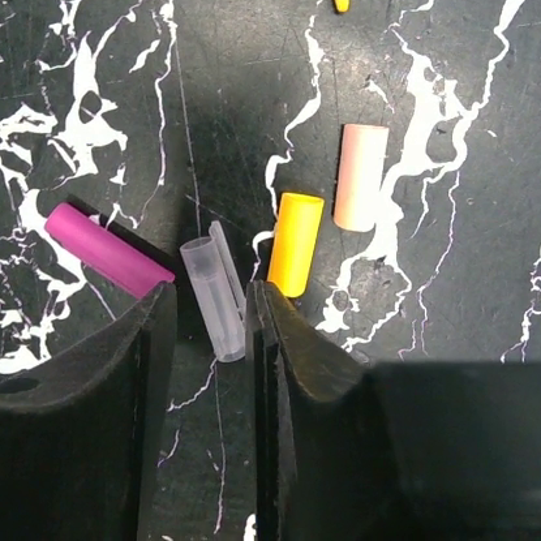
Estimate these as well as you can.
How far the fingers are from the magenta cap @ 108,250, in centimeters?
About 3.4 cm.
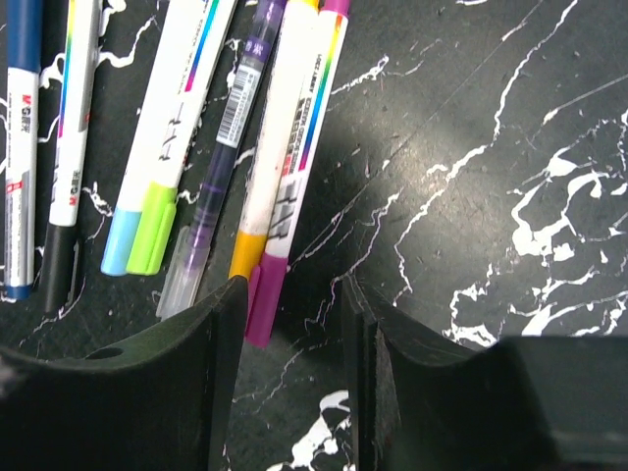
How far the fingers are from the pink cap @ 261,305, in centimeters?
About 2.1 cm.
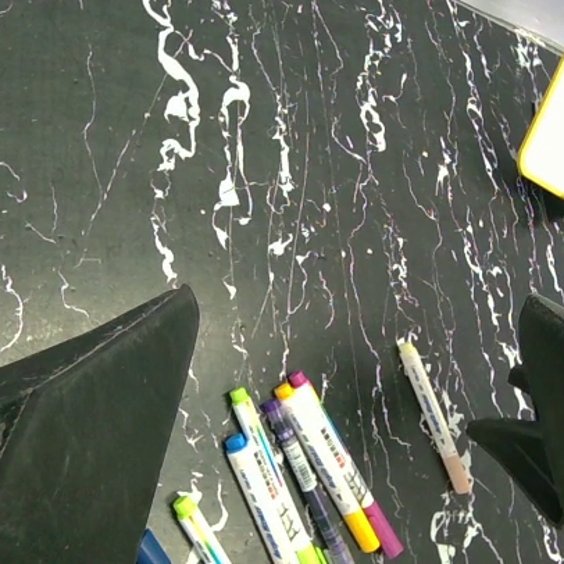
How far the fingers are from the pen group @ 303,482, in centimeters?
About 22.1 cm.
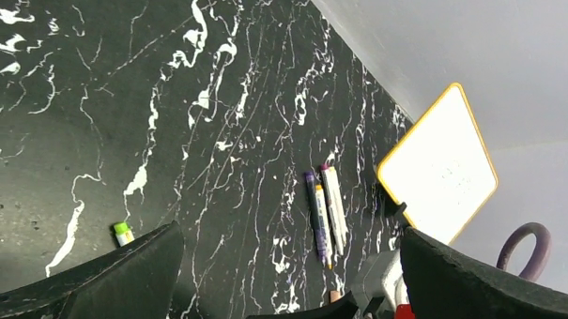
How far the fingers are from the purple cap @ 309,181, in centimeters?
About 32.7 cm.
